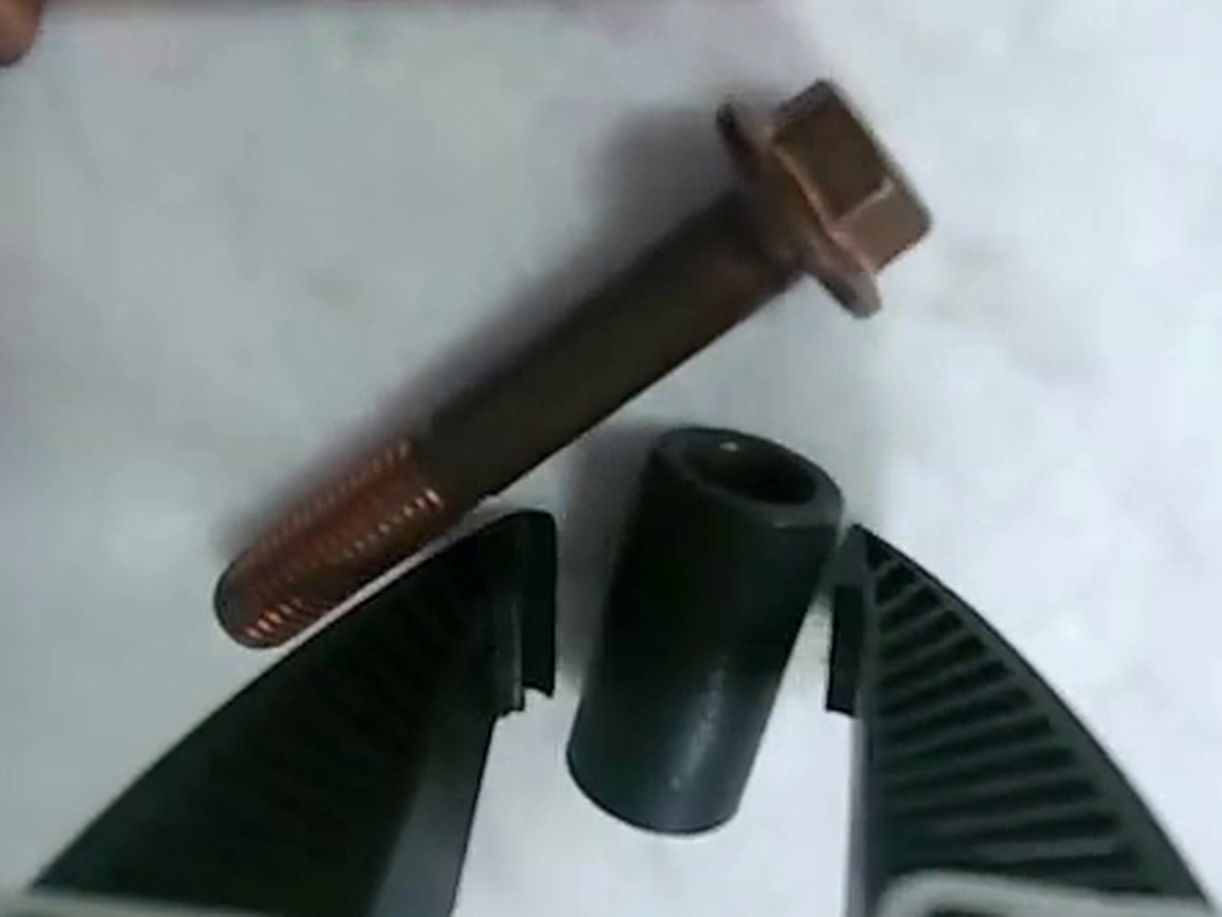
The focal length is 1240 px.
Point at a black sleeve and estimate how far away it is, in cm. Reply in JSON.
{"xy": [707, 632], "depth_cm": 11.9}
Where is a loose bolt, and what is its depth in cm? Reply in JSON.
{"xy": [586, 369], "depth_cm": 11.6}
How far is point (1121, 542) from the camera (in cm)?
13.2
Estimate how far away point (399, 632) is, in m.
0.112
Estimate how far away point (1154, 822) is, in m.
0.088
